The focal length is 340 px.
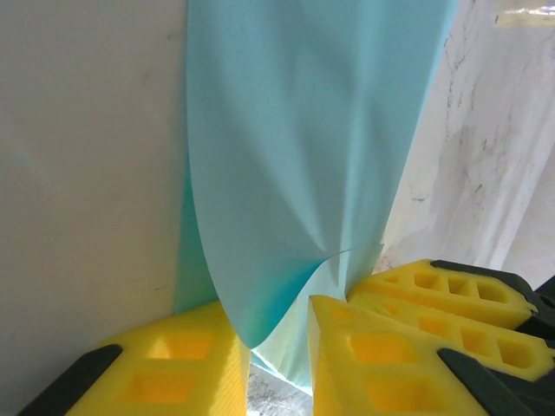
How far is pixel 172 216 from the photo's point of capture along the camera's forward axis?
2.62 inches

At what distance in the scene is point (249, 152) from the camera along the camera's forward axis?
0.247 feet

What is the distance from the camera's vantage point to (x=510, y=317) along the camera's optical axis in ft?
0.401

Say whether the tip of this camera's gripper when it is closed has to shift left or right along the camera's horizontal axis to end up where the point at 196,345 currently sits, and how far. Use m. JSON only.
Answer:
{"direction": "left", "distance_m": 0.018}

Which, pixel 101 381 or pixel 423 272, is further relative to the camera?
pixel 423 272

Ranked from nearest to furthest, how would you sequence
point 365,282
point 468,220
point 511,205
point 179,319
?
point 179,319, point 365,282, point 468,220, point 511,205

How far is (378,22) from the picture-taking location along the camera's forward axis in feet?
0.309

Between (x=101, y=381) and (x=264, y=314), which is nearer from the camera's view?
(x=101, y=381)

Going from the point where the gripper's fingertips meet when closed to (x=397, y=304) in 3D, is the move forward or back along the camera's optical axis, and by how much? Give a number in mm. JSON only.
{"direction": "forward", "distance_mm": 31}

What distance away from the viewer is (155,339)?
0.221 feet

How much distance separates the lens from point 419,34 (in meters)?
0.113

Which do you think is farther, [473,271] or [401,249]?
[401,249]

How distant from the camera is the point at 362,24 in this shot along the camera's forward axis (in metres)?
0.089

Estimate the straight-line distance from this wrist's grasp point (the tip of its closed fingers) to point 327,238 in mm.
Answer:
30

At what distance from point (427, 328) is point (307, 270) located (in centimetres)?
5.0

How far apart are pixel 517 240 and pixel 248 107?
703mm

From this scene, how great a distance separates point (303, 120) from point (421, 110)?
0.072m

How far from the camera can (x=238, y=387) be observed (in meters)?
0.079

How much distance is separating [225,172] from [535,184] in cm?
64.1

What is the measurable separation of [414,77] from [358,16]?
0.044 metres

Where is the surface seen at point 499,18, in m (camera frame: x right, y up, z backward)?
(0.109, 0.092, -0.165)

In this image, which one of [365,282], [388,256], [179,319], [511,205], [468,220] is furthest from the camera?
[511,205]

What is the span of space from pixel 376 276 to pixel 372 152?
0.055 m

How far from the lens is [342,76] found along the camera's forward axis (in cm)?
9.1

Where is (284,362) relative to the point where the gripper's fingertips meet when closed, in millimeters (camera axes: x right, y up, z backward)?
(2, -24, -21)

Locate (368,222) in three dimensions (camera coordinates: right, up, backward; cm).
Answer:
(3.6, -0.6, -13.2)

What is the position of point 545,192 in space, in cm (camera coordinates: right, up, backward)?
(46.9, 2.4, -58.7)
